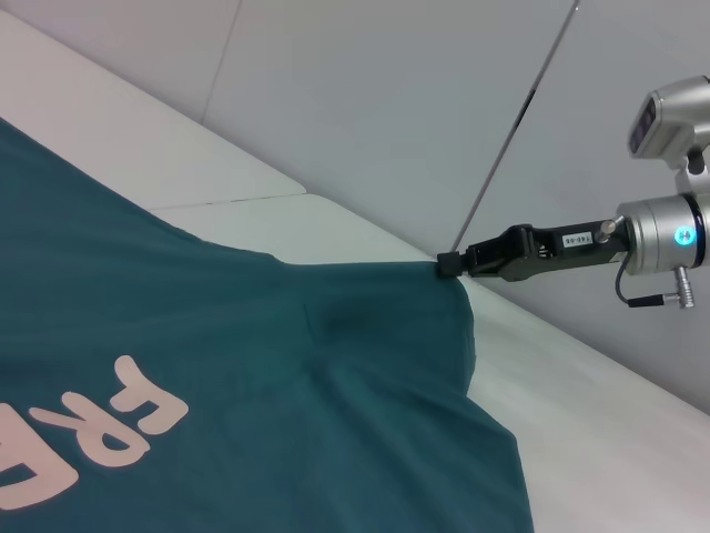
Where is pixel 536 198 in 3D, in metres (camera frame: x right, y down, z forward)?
(0.207, -0.080, 0.742)

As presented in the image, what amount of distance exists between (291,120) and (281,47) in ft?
0.290

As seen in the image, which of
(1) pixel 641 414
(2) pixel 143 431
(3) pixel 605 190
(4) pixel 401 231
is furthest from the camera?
(4) pixel 401 231

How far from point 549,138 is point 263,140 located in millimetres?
359

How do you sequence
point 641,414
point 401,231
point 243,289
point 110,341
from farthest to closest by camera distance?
1. point 401,231
2. point 641,414
3. point 243,289
4. point 110,341

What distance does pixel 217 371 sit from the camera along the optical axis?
0.386 meters

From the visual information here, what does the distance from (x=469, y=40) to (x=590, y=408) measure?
1.338 ft

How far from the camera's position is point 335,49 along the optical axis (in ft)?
2.652

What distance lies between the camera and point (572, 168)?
0.720m

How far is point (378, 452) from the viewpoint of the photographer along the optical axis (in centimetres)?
37.6

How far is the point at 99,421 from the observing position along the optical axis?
1.021ft

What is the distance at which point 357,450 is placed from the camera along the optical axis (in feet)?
1.219

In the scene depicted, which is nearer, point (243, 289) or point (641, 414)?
point (243, 289)

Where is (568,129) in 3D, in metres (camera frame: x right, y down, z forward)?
(0.232, -0.149, 0.715)

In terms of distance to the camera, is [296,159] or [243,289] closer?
[243,289]

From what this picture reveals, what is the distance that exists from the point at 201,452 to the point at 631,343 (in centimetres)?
55.5

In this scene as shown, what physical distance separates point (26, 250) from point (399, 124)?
479mm

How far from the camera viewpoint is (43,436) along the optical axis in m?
0.288

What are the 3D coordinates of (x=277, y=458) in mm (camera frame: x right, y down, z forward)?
(-35, 94, 341)

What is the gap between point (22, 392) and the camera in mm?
304

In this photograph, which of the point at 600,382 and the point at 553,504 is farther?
the point at 600,382

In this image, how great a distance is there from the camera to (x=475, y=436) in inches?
16.90

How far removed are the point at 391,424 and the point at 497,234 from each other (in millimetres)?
417
